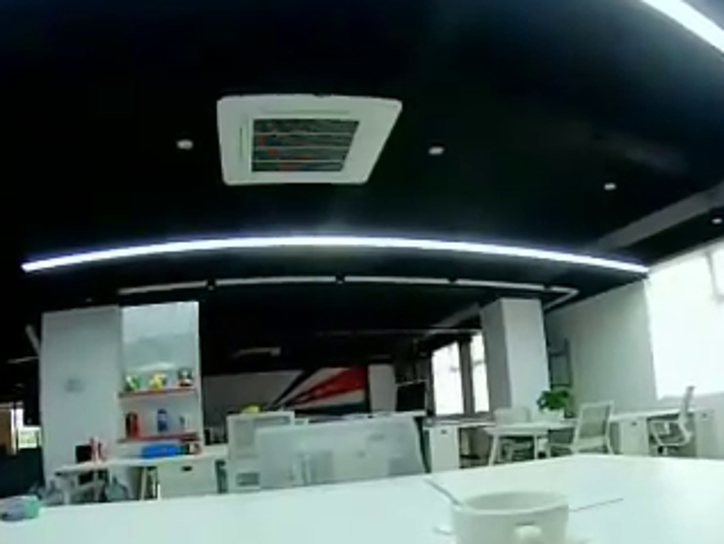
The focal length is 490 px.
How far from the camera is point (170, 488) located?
278.5cm

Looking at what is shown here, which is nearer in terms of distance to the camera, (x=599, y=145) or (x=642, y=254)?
(x=599, y=145)

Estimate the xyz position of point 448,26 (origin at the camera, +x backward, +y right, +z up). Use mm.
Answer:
(-2101, 381, 1222)

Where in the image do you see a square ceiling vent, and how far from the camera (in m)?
(304, 140), 2.682 m

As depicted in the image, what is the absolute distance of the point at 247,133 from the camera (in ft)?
8.339

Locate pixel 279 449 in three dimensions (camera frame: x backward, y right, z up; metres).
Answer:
(-1.186, -0.220, -0.454)

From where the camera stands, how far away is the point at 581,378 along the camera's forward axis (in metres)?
6.116

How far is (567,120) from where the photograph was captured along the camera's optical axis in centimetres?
277.4

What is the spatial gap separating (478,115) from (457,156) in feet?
1.555

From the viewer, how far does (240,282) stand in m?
5.303

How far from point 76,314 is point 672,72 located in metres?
6.012

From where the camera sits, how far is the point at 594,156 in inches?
124.39

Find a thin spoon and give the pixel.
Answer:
(448,494)

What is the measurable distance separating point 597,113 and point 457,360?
3.806m

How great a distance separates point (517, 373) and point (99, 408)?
4984 mm

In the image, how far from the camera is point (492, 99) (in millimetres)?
2629

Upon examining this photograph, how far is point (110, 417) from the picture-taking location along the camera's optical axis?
4.725 m

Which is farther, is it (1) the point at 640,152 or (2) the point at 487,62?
(1) the point at 640,152

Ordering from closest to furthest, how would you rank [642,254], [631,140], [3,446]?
[631,140], [3,446], [642,254]
